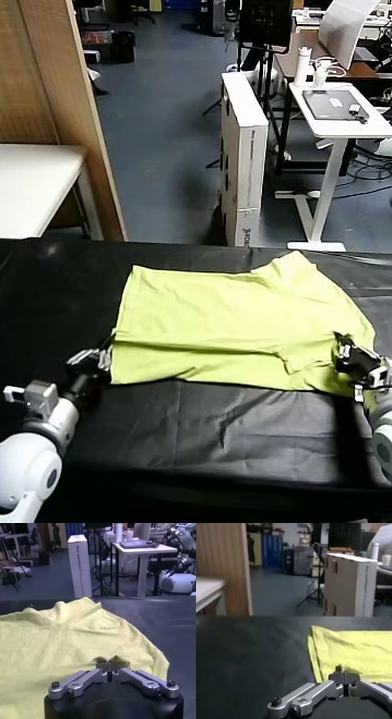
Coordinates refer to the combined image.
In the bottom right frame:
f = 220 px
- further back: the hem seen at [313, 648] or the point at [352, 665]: the hem seen at [313, 648]
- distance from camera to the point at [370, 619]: 53.7 cm
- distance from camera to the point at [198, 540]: 122.4 cm
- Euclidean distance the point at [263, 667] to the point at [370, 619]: 31.2 cm
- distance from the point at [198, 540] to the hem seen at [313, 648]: 107.1 cm
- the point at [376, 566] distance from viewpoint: 111.8 cm
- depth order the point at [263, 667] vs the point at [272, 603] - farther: the point at [272, 603]
